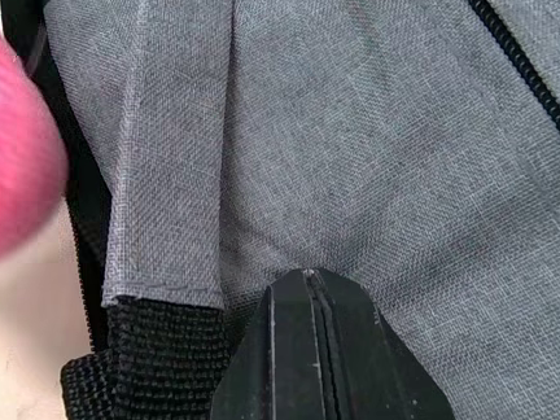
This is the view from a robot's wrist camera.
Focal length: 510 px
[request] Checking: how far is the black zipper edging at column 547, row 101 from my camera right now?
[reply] ~3.6 in
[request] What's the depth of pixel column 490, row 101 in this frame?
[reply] ~3.7 in
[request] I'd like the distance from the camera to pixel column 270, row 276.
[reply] ~3.8 in
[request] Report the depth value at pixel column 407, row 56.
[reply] ~4.1 in
